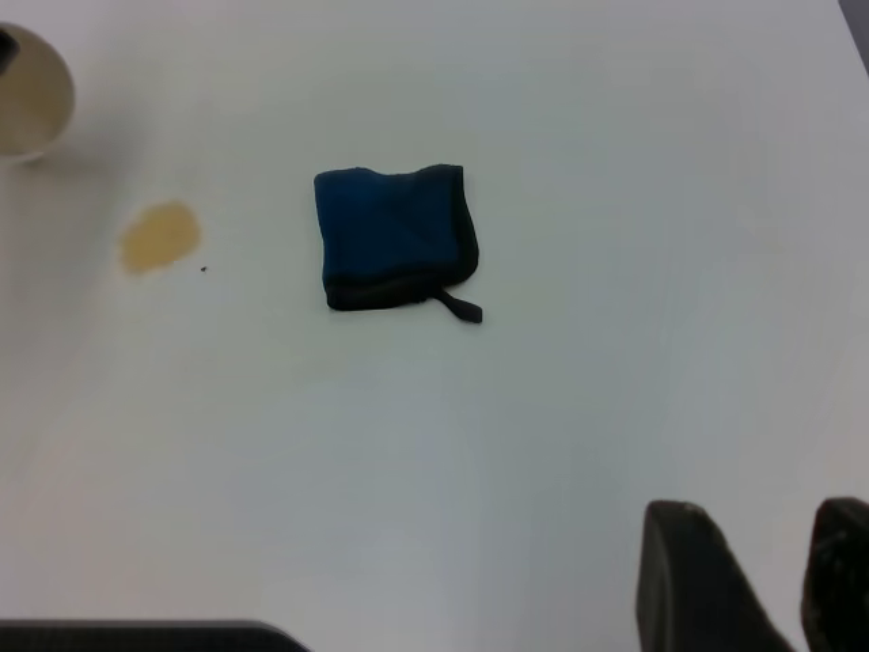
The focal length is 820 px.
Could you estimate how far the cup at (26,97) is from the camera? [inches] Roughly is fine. 22 in.
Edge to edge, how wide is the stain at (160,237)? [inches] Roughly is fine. 2 in
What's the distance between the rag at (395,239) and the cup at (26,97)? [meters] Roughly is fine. Around 0.27 m, point to point.
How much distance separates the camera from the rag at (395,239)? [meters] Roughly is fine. Around 0.57 m.
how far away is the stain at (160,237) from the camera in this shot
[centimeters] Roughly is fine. Close to 61 cm.
